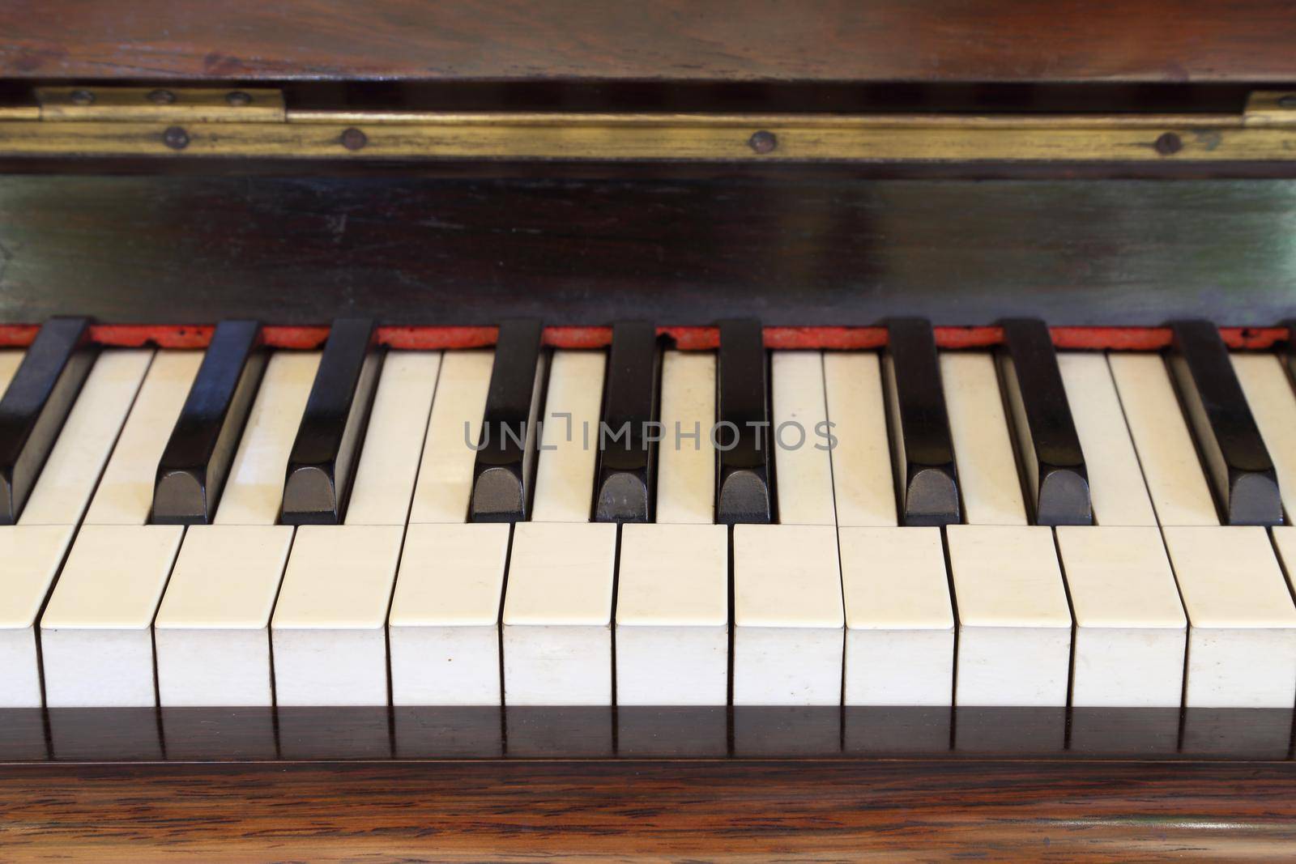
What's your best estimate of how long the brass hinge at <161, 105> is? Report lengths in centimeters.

5.8

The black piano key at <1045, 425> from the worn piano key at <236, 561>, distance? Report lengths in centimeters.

18.8

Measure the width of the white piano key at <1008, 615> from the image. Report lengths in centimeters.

2.4

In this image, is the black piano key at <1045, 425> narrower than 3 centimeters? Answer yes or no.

yes

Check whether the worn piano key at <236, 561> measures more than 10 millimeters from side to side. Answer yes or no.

yes

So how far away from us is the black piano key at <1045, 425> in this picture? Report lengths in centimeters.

45.5

